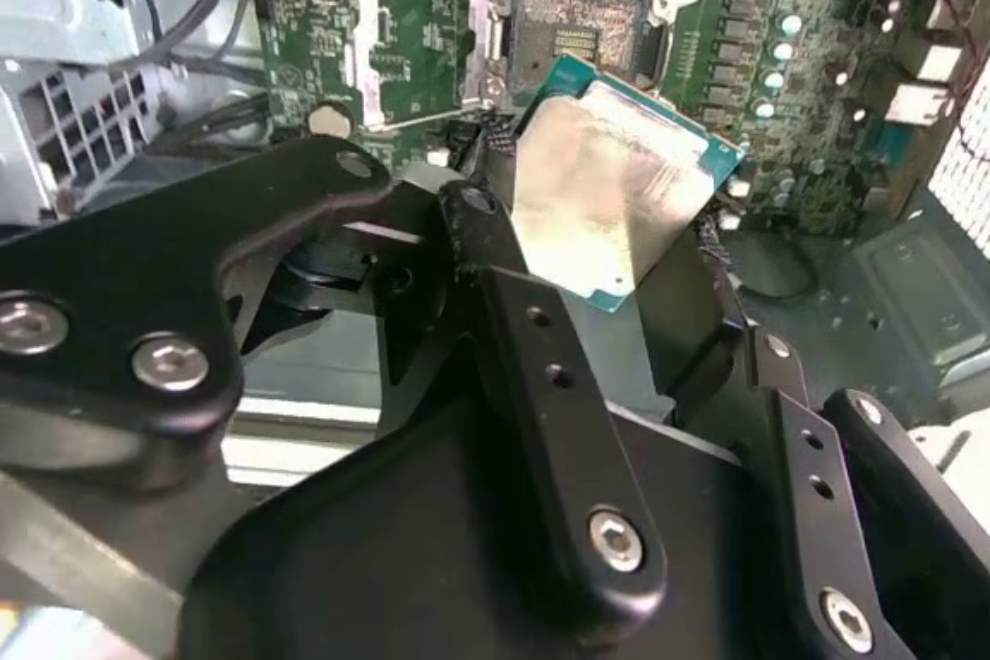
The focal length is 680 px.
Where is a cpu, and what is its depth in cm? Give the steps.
Position in the image: (618, 189)
Opposite edges: (516, 144), (682, 230)
Size in pixels = √((682 − 516)² + (230 − 144)²) = 187 px
True size ≈ 4.2 cm
Distance = focal length × true size / size in pixels = 680 × 4.2 / 187 = 15.3 cm
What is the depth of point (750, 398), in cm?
10.4
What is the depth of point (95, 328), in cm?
5.9
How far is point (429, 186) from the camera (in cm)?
12.1
